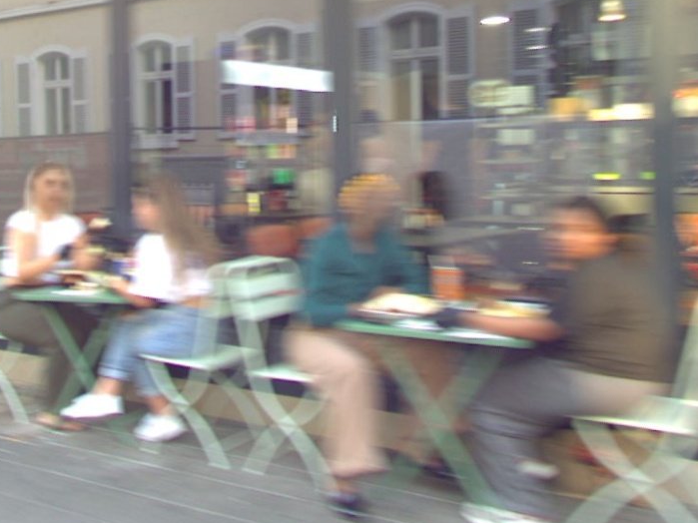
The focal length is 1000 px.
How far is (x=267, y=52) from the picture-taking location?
9.02 meters

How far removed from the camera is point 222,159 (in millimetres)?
18576

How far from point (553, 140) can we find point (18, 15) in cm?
653

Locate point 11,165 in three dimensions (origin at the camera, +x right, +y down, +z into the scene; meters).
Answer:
(-2.28, -0.62, 6.47)

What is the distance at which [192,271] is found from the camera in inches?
175

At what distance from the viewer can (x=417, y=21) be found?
1728 centimetres

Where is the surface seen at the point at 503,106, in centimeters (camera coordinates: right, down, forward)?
(64, -64, 436)

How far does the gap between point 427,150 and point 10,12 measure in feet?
18.5

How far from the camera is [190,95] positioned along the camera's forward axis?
19444 millimetres

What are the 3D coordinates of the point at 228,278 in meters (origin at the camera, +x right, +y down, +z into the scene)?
(-0.52, 0.07, 4.26)

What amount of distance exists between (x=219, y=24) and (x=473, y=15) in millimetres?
8082

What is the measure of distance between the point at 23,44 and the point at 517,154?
4230 millimetres

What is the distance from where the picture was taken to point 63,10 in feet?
22.3

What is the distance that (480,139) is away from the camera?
7394mm

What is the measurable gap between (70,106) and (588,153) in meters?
6.07

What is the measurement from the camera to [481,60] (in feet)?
54.5

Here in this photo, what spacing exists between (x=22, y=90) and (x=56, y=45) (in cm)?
50

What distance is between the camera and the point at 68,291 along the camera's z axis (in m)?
5.06
